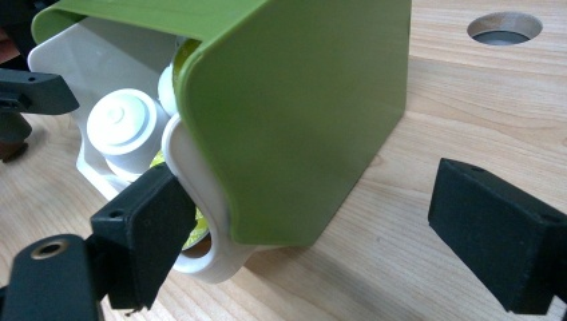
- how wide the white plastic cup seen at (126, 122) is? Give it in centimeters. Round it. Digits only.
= 4
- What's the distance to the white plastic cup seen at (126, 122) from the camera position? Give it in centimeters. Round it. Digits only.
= 14
